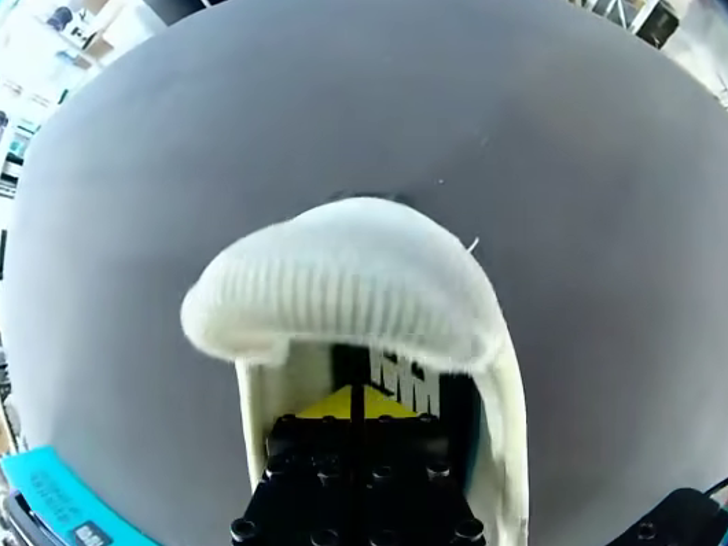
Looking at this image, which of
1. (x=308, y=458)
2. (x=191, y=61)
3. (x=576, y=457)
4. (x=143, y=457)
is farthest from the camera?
(x=191, y=61)

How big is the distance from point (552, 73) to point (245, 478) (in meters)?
0.366

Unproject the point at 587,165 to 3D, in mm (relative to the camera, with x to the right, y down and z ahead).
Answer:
(145, -70, 138)

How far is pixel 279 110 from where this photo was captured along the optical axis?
0.166 meters

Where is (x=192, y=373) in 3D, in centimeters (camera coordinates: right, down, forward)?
(-11.2, 6.6, 15.9)

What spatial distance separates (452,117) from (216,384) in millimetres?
220

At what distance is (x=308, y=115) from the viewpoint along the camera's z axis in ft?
0.533

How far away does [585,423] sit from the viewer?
12.5 centimetres

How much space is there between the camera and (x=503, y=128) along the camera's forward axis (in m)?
0.147

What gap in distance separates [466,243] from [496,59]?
0.144 m

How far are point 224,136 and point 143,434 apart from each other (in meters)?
0.248

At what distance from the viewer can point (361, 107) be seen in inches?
6.24

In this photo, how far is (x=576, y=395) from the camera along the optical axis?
12.8cm

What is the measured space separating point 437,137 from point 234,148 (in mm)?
130

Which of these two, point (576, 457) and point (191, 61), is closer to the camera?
point (576, 457)

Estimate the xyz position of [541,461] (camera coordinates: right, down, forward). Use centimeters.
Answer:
(11.1, 11.7, 12.7)

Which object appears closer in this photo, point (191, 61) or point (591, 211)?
point (591, 211)

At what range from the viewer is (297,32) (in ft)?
0.565

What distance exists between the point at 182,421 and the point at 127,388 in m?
0.068

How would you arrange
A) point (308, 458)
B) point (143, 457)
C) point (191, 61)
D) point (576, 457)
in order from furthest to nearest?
point (191, 61), point (143, 457), point (576, 457), point (308, 458)

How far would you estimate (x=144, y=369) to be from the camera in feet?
0.543

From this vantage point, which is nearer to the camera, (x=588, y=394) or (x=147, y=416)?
(x=588, y=394)

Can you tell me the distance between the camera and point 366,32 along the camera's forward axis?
16.4 cm
